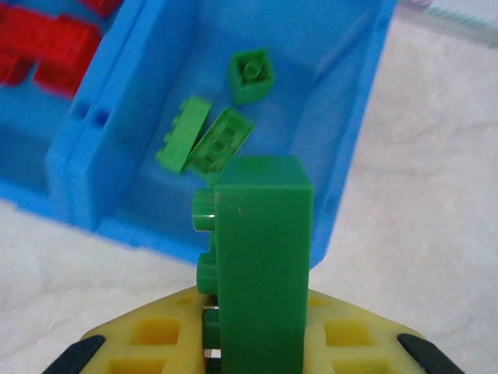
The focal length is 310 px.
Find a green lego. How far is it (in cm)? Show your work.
Position in the image: (172, 156)
Endpoints: (166, 168), (199, 97)
Size in pixels = sqrt((199 - 166)**2 + (168 - 97)**2) = 78 px
Actual size ~ 6.6 cm
Distance from the camera = focal length * actual size / size in pixels = 310 * 6.6 / 78 = 26.2 cm
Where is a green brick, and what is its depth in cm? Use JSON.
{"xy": [260, 216], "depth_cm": 6.0}
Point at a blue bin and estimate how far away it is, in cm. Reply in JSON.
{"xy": [324, 44], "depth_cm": 27.3}
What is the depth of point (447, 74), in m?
0.361
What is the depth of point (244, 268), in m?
0.063
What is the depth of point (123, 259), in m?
0.263
